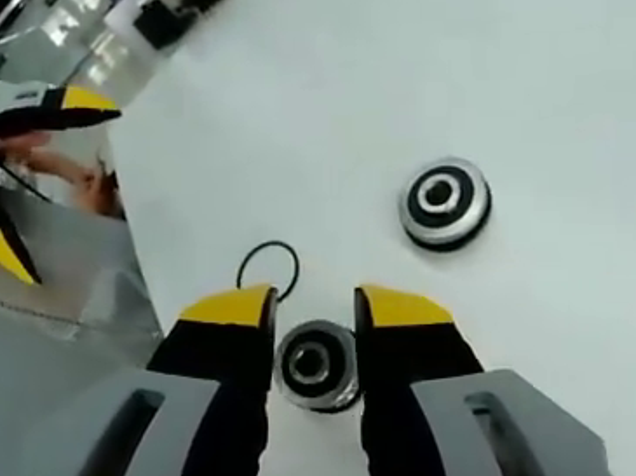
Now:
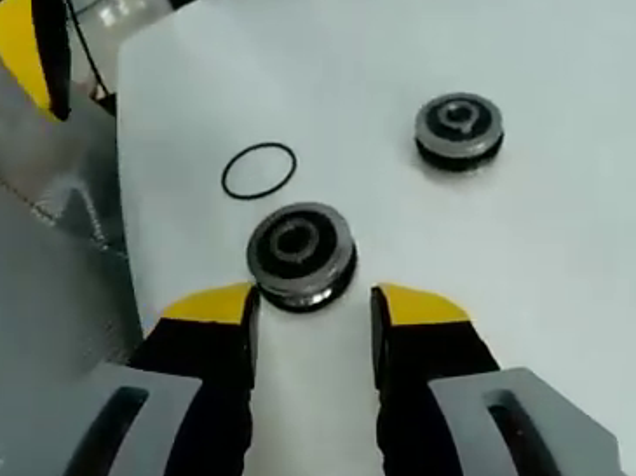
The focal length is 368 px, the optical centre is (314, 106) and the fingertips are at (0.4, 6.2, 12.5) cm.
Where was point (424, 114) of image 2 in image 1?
[405, 200]
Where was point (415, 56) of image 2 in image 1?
[385, 99]
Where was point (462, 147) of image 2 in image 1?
[452, 228]
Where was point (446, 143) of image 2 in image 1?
[436, 230]
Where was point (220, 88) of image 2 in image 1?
[212, 176]
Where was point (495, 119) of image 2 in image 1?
[478, 184]
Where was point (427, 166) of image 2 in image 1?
[422, 249]
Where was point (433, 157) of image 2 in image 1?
[426, 244]
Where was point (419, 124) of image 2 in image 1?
[403, 213]
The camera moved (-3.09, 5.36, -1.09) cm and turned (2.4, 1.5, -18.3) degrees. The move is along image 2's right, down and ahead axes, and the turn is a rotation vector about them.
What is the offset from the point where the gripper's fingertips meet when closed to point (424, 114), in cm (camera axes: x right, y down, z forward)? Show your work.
In image 1: (405, 200)
Lens distortion: small
With the camera's turn undone = (405, 200) rotated by (-2.4, -1.5, 18.3) degrees = (359, 238)
Disparity in y = 238 - 114 = 124 px
Pixels from centre = 238 - 106 = 132 px
Depth = (focal length · move down - pixels from centre · move ahead) / disparity = (368 · 5.36 - 132 · (-1.09)) / 124 = (1972.48 - (-143.88)) / 124 = 2116.36 / 124 = 17.1 cm
Right of the camera = (x - centre x) · depth / focal length = (424 - 314) · 17.1 / 368 = 5.1 cm
Down from the camera = (y - centre y) · depth / focal length = (114 - 106) · 17.1 / 368 = 0.4 cm
Offset = (right, down, depth) - fingertips = (5.1, 0.4, 17.1) - (0.4, 6.2, 12.5) = (4.7, -5.8, 4.6) cm
Between the fingers? no
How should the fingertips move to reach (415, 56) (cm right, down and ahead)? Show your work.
In image 1: (385, 99)
Lens distortion: small
With the camera's turn undone = (385, 99) rotated by (-2.4, -1.5, 18.3) degrees = (371, 135)
Disparity in y = 135 - 56 = 79 px
Pixels from centre = 135 - 106 = 29 px
Depth = (focal length · move down - pixels from centre · move ahead) / disparity = (368 · 5.36 - 29 · (-1.09)) / 79 = (1972.48 - (-31.61)) / 79 = 2004.09 / 79 = 25.4 cm
Right of the camera ≈ 7.1 cm
Down from the camera ≈ -3.6 cm
Offset = (right, down, depth) - fingertips = (7.1, -3.6, 25.4) - (0.4, 6.2, 12.5) = (6.7, -9.8, 12.9) cm
Between the fingers? no
